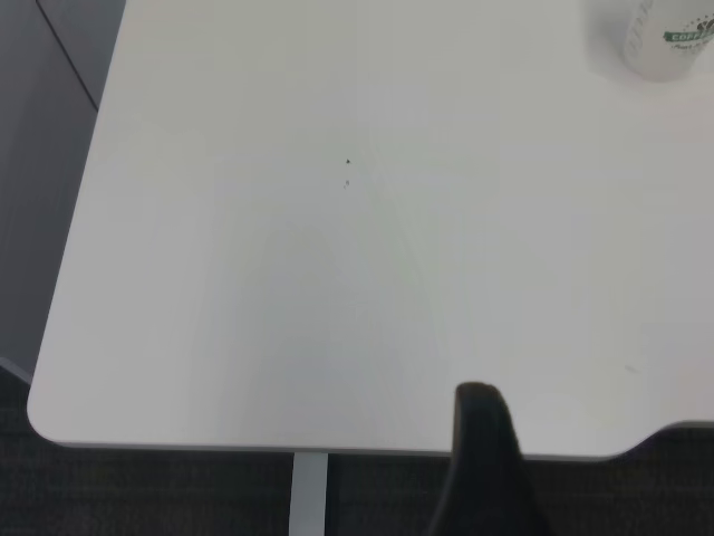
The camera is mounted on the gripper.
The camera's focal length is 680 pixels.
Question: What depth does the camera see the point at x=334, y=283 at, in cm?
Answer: Around 51.3 centimeters.

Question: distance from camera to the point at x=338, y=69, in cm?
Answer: Its depth is about 60.3 centimeters.

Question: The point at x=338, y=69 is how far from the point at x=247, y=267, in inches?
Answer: About 8.0 inches.

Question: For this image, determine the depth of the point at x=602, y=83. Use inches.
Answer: The point at x=602, y=83 sits about 23.1 inches away.

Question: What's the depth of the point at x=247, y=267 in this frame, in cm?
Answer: Maybe 52.1 centimeters.

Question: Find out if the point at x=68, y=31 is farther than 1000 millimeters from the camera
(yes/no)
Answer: No.

